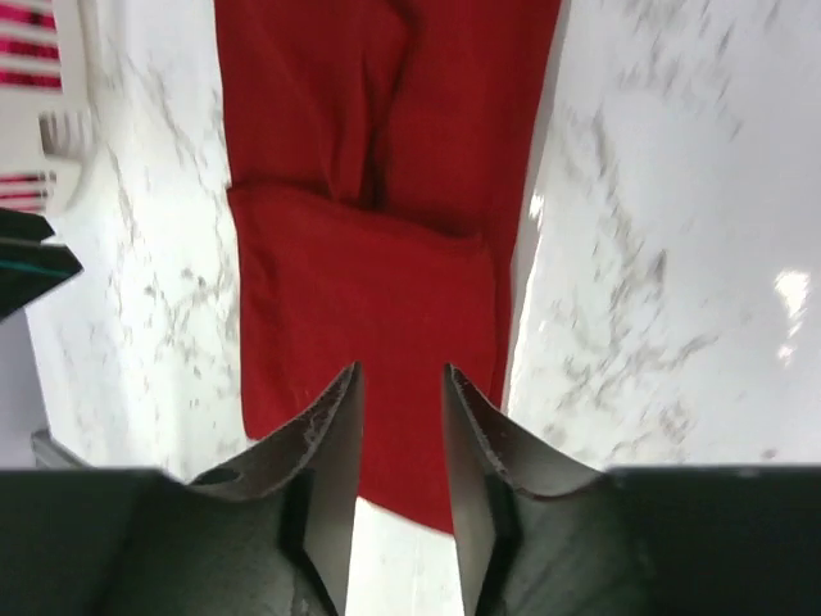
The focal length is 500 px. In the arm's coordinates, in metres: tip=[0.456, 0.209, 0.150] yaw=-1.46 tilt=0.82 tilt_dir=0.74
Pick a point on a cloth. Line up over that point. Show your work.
Cloth: at (380, 116)
Going straight down, the gripper lands at: (541, 296)
Offset right in the picture ≈ -0.084 m
Offset up in the picture ≈ 0.093 m
Picture right, in the arm's axes = (cos(yaw), sin(yaw)) = (cos(-1.46), sin(-1.46)) = (0.111, -0.994)
Picture up, in the arm's axes = (-sin(yaw), cos(yaw)) = (0.994, 0.111)
Move = offset right × picture right + offset up × picture up = -0.084 × (0.111, -0.994) + 0.093 × (0.994, 0.111) = (0.083, 0.094) m
Target = tip + move = (0.456, 0.209) + (0.083, 0.094) = (0.539, 0.303) m
Length of the move = √(0.083² + 0.094²) = 0.125 m
Lined up to begin with (within 0.02 m)? 0.125 ≥ 0.02, so no
